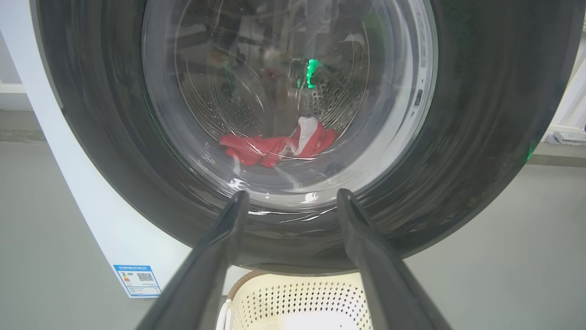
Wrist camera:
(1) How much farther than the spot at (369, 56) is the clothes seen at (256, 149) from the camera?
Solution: approximately 9.1 cm
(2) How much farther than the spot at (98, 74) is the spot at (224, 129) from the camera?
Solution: approximately 13.4 cm
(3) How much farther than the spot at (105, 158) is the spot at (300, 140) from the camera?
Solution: approximately 13.0 cm
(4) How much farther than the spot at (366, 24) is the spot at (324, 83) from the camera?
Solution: approximately 7.4 cm
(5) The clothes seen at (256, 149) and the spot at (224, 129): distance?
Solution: approximately 6.3 cm
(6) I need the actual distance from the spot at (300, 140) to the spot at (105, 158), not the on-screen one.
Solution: approximately 27.4 cm
